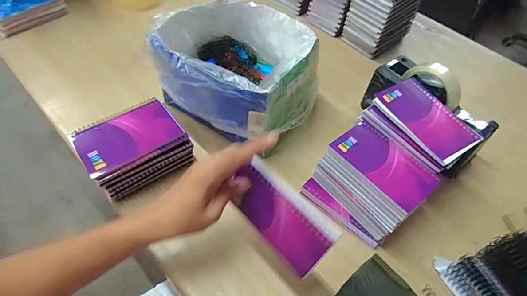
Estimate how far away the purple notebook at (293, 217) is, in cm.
33.8
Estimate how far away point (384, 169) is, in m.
0.419
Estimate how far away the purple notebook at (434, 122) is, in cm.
44.1
